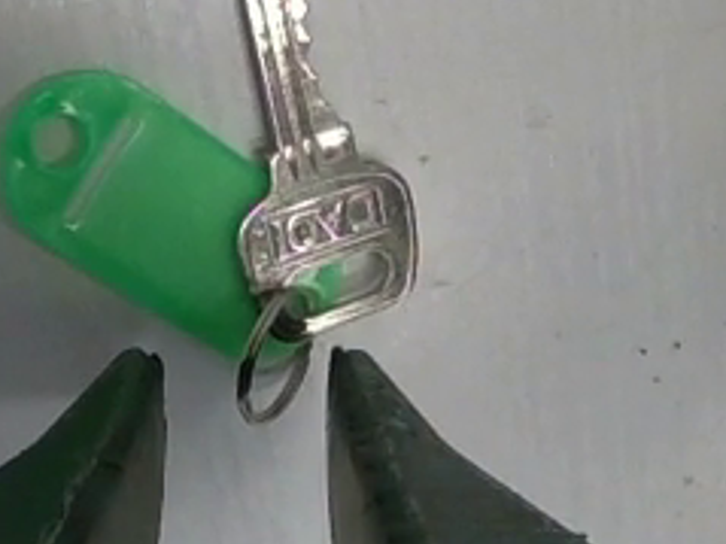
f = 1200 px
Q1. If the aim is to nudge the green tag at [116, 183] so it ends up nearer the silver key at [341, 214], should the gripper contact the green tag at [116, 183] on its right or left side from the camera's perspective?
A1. left

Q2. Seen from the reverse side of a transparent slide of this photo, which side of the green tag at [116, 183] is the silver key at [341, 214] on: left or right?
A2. left

